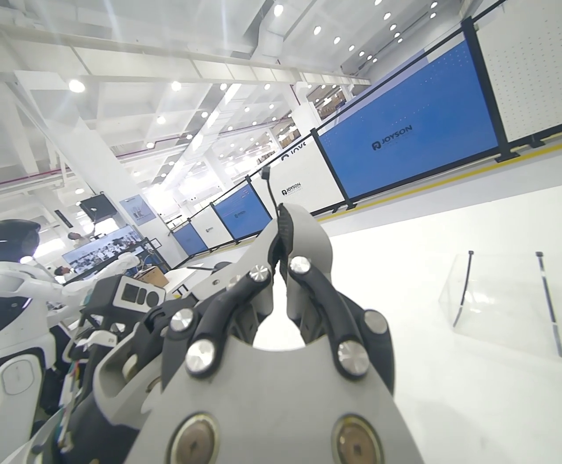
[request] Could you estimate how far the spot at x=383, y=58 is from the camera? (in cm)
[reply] 570.7 cm
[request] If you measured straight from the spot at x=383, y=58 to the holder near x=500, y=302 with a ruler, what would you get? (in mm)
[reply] 7784 mm
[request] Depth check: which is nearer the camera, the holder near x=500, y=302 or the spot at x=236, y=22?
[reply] the holder near x=500, y=302
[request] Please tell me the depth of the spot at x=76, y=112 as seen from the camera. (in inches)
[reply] 163.7 in
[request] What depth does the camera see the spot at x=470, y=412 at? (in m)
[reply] 0.168 m
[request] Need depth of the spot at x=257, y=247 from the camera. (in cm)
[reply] 10.2 cm
